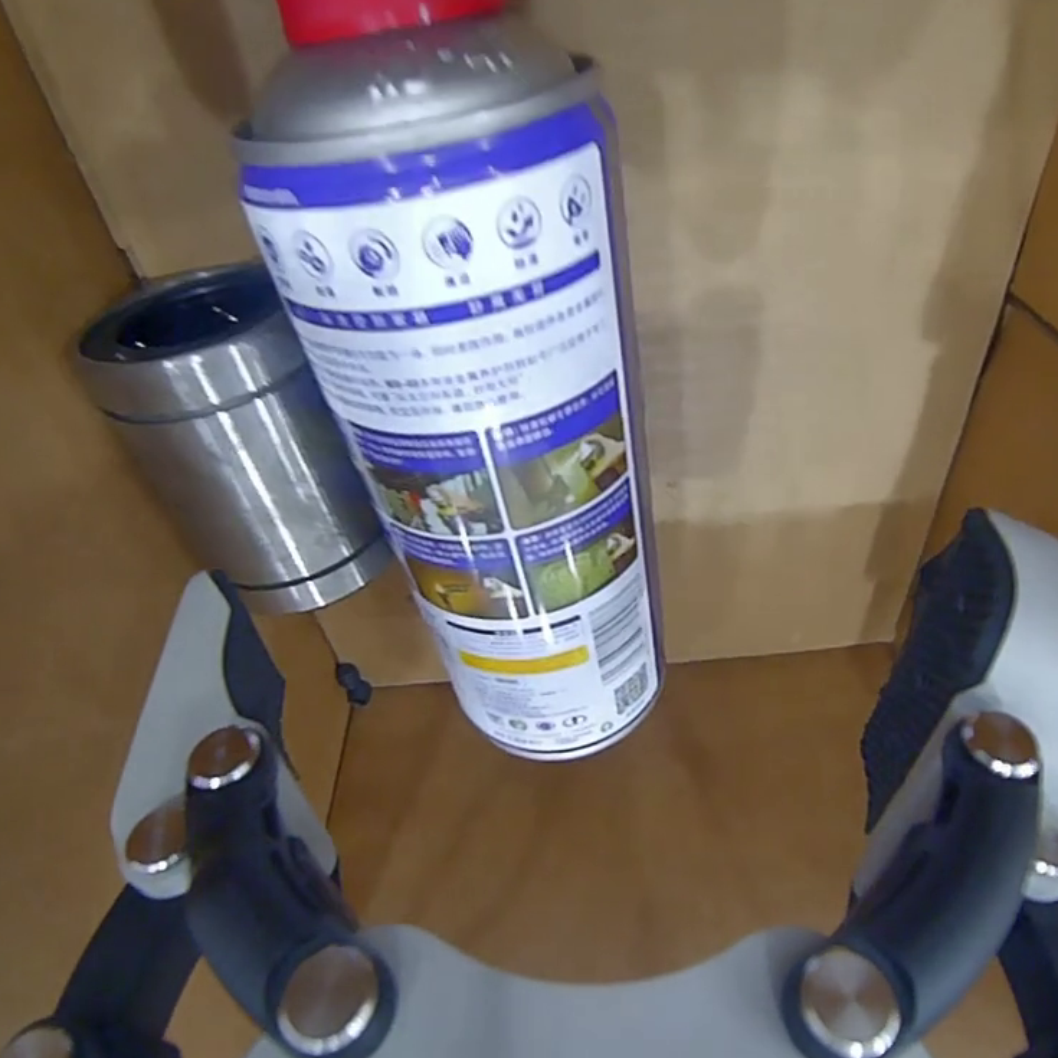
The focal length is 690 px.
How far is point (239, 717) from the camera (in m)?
0.09
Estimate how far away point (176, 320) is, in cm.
15.1
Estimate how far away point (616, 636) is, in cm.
16.2
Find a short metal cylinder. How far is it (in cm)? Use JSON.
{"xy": [228, 441], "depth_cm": 13.6}
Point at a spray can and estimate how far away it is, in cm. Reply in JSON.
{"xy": [449, 374], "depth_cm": 10.8}
